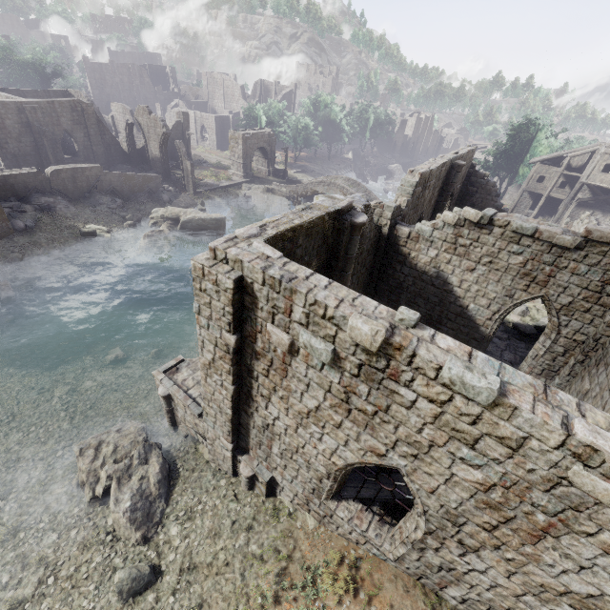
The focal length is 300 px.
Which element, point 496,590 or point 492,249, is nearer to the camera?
point 496,590

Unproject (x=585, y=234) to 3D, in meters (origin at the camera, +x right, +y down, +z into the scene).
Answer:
(9.30, -2.32, 10.11)

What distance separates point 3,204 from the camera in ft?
78.8

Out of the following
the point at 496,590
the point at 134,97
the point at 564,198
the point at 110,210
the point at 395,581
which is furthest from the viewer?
the point at 134,97

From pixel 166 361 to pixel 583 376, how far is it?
63.1ft

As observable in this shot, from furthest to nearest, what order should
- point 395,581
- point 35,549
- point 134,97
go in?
point 134,97
point 35,549
point 395,581

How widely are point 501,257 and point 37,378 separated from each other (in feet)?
72.9

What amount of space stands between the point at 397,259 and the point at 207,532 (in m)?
12.8

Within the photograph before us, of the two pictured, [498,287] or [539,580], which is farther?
[498,287]

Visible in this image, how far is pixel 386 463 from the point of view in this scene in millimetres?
5906

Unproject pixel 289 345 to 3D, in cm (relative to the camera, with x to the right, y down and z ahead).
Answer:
(-31, 81, 610)

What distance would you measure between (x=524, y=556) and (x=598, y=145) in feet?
150

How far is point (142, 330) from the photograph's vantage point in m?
19.9

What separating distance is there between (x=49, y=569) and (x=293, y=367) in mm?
9695

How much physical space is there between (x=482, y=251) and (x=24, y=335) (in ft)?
79.6

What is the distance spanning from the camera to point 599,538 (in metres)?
4.09

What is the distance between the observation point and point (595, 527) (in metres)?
4.04

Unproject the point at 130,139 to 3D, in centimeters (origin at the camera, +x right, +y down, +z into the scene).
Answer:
(-2247, -2125, 3919)

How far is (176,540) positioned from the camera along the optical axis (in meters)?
9.17

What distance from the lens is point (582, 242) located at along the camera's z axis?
33.8 ft

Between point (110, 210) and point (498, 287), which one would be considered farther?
point (110, 210)

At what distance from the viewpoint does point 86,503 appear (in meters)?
10.4

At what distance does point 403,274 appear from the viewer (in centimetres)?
1459
